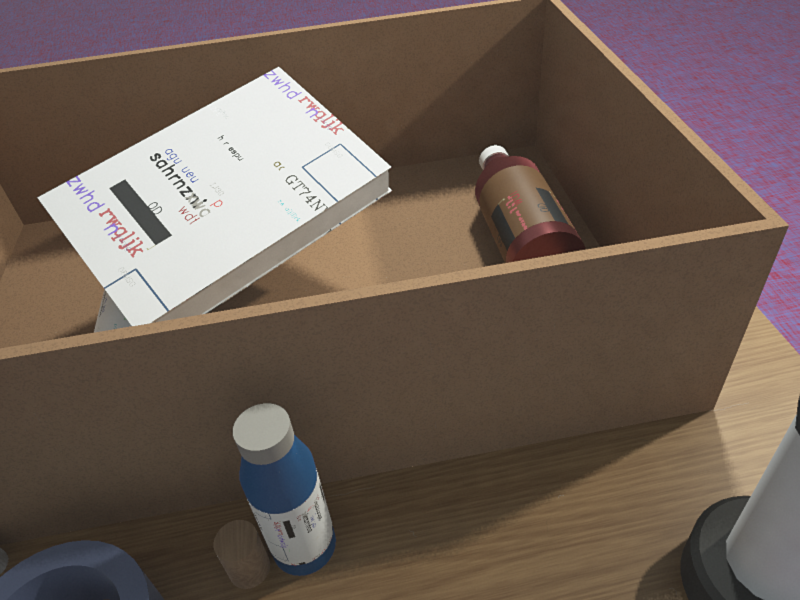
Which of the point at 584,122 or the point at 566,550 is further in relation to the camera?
the point at 584,122

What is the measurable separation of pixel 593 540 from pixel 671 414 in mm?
120

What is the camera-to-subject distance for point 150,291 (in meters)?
0.483

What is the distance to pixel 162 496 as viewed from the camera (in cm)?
44.7

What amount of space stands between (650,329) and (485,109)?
394 mm

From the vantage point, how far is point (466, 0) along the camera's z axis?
3122 mm

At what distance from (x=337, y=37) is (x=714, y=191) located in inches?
15.50

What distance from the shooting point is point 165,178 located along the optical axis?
53.8 cm

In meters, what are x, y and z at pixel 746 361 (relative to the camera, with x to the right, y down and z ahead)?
(0.273, 0.048, 0.521)

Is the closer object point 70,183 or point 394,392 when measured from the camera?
point 394,392

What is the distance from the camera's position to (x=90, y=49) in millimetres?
3018

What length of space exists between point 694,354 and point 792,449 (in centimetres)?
14.7

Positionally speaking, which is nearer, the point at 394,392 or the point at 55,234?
the point at 394,392

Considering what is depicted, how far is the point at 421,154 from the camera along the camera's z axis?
0.755m

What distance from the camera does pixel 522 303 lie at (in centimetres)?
38.0

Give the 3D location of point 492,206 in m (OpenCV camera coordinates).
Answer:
(0.085, -0.086, 0.608)

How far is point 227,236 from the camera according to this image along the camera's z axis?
0.508 meters
